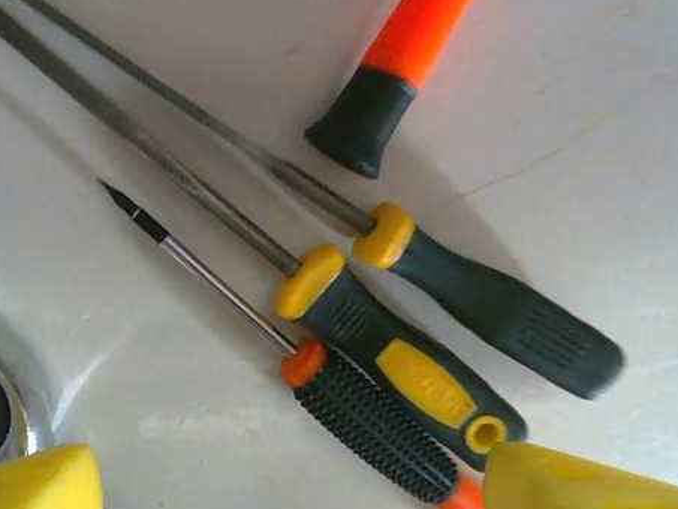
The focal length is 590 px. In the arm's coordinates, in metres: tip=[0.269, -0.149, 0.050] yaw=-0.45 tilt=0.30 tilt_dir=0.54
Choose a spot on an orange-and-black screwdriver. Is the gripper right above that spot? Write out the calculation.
Orange-and-black screwdriver: pixel (343, 398)
Spot straight below the gripper: (264, 387)
Gap right in the image ≈ 0.015 m
Gap up in the image ≈ 0.002 m
Image right, in the arm's axes = (cos(yaw), sin(yaw)) = (cos(-0.45), sin(-0.45)) = (0.900, -0.435)
Image up, in the arm's axes = (-sin(yaw), cos(yaw)) = (0.435, 0.900)
Move = gap right · image right + gap up · image up = 0.015 · (0.900, -0.435) + 0.002 · (0.435, 0.900) = (0.014, -0.005) m
New position = tip + move = (0.269, -0.149) + (0.014, -0.005) = (0.283, -0.154) m
Length of the move = √(0.014² + (-0.005)²) = 0.015 m
Lined up (within 0.02 m)? 0.015 < 0.02, so yes
